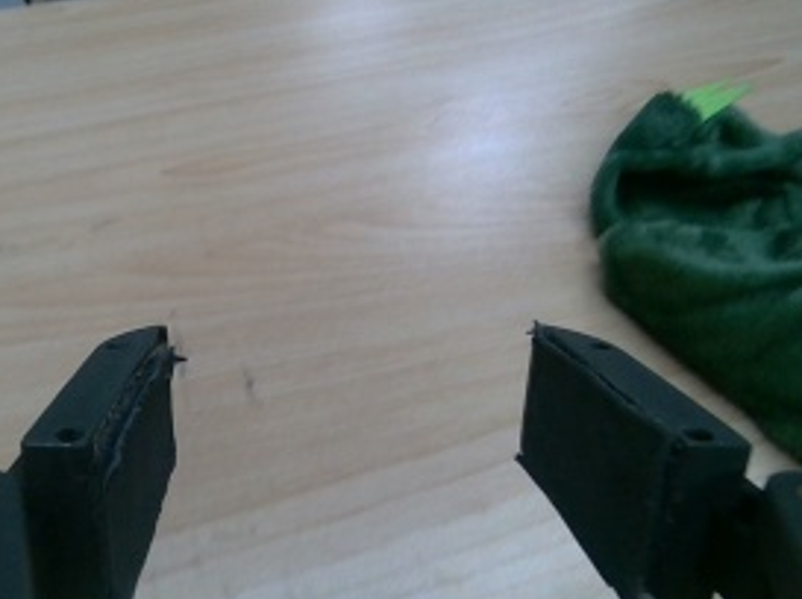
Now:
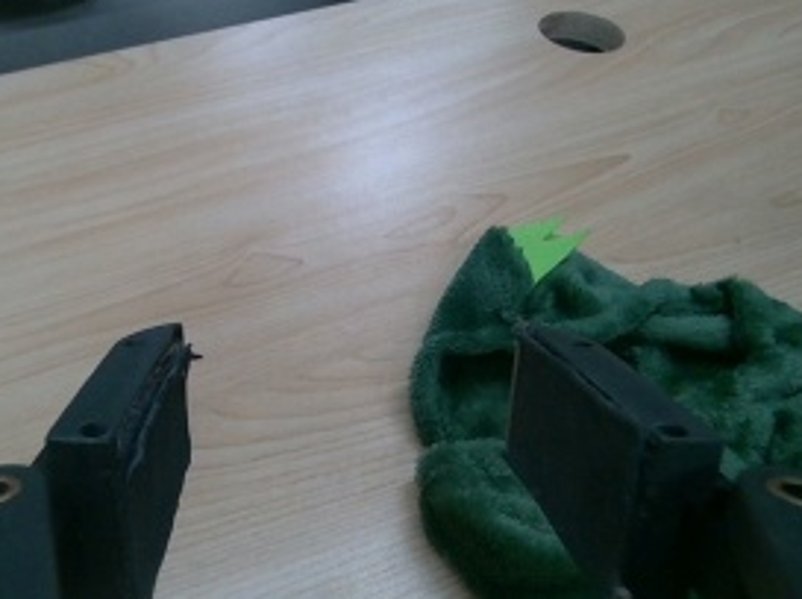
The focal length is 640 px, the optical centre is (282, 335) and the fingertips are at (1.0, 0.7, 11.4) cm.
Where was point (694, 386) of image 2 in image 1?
out of view
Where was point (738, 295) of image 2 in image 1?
out of view
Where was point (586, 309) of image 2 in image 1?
[748, 142]
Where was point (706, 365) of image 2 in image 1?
out of view
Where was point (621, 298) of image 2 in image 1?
[779, 137]
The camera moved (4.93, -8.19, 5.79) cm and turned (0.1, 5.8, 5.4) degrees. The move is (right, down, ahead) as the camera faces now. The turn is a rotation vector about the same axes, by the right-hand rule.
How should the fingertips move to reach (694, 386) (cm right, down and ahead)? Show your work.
Same point in image 1: out of view, so can't triangulate
Depth by eye ≈ 20.2 cm
Right of the camera = (x - centre x) × depth / focal length = (694 - 282) × 20.2 / 640 = 13.0 cm
Down from the camera = (y - centre y) × depth / focal length = (386 - 335) × 20.2 / 640 = 1.6 cm
From the fingertips = (right, down, depth) - fingertips = (13.0, 1.6, 20.2) - (1.0, 0.7, 11.4) = (12.0, 0.9, 8.8) cm
Between the fingers? no
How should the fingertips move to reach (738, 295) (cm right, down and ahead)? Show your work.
Same point in image 1: out of view, so can't triangulate
Depth by eye ≈ 21.1 cm
Right of the camera ≈ 15.2 cm
Down from the camera ≈ -1.3 cm
From the fingertips = (right, down, depth) - fingertips = (15.2, -1.3, 21.1) - (1.0, 0.7, 11.4) = (14.2, -2.0, 9.7) cm
Between the fingers? no
